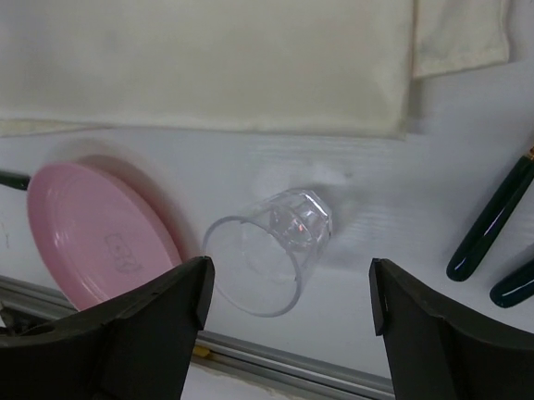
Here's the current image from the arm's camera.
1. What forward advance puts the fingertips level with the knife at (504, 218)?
I'd say 44 millimeters.
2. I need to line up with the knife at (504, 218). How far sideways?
112 millimeters to the right to line up with the knife at (504, 218).
